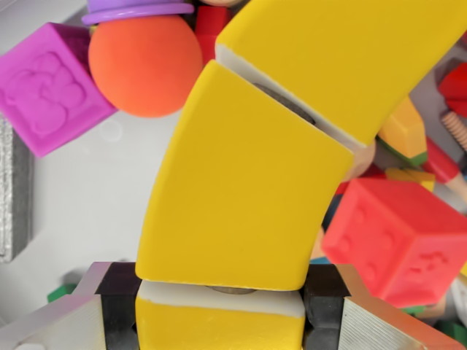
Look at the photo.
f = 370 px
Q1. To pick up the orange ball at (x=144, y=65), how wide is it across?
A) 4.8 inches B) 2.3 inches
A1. B)

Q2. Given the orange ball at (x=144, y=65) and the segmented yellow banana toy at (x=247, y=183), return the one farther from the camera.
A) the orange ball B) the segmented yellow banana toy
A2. A)

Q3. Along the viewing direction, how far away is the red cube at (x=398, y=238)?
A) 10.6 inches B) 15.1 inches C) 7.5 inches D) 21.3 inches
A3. C)

